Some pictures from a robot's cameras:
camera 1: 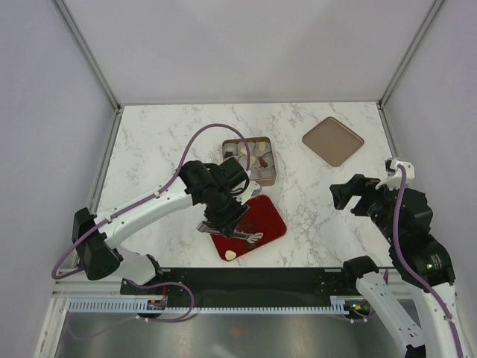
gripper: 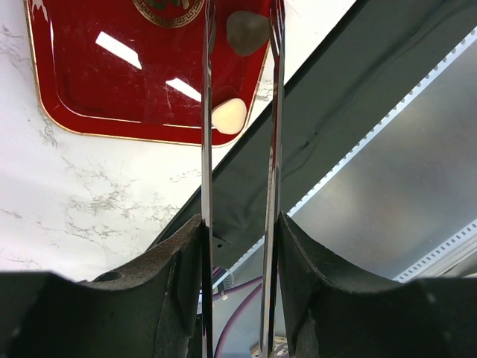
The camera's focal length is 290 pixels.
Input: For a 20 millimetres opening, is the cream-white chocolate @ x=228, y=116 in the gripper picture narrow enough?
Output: No.
